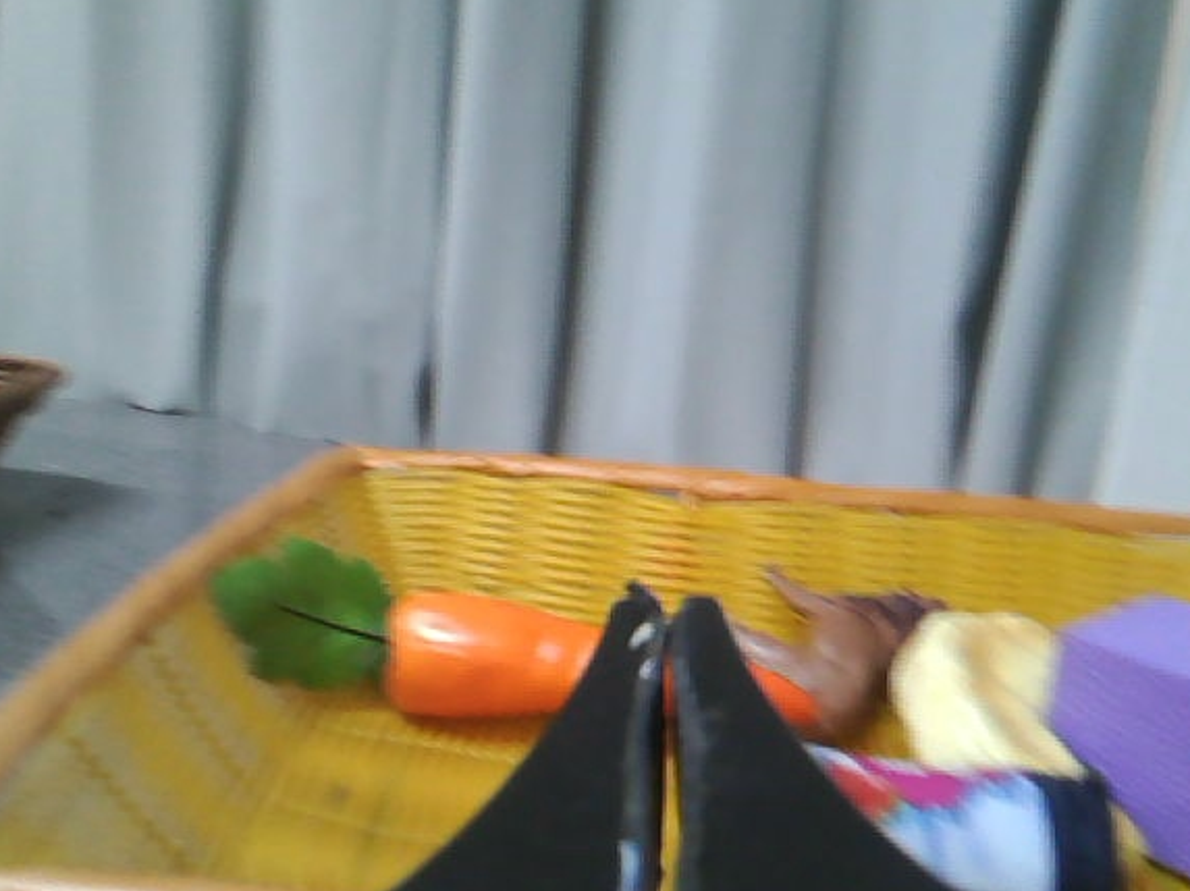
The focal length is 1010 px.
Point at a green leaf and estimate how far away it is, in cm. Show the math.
Pixel: (308, 609)
Edges: (245, 645), (385, 586)
Span in pixels = √((385 - 245)² + (645 - 586)²) = 152 px
Physical span ≈ 5.0 cm
Depth = focal length × physical span / span in pixels = 1010 × 5.0 / 152 = 33.2 cm
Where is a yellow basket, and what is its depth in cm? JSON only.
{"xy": [165, 781], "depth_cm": 25.3}
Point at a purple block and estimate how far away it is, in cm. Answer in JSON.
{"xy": [1188, 703], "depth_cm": 28.8}
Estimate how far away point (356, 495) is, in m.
0.422
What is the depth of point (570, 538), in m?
0.430
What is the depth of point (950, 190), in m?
0.606
